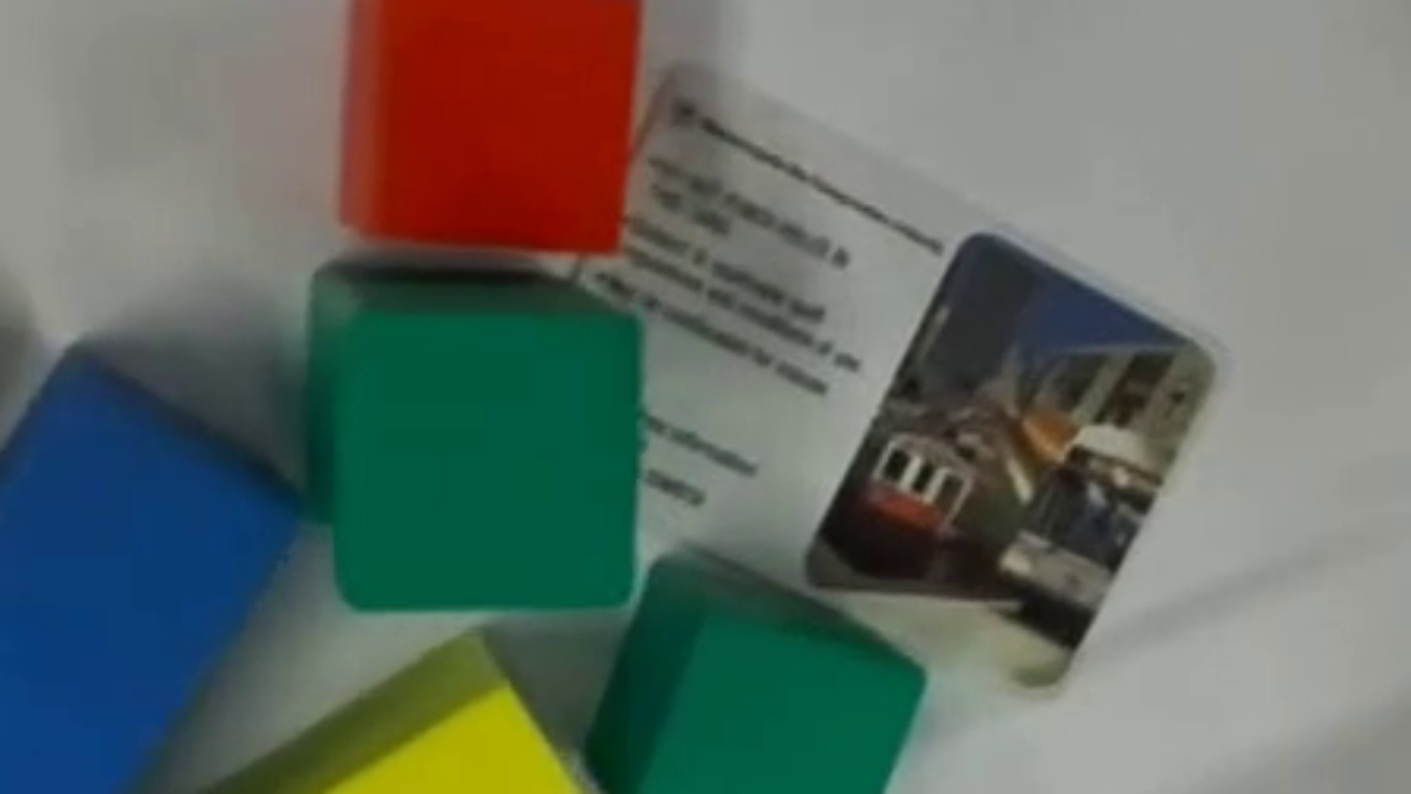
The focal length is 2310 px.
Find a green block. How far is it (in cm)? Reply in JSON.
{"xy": [751, 729], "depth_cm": 27.2}
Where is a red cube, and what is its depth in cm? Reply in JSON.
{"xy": [499, 58], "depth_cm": 24.8}
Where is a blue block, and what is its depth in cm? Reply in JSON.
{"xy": [92, 587], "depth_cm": 24.8}
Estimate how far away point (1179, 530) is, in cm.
31.1
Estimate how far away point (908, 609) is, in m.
0.305
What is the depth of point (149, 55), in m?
0.267
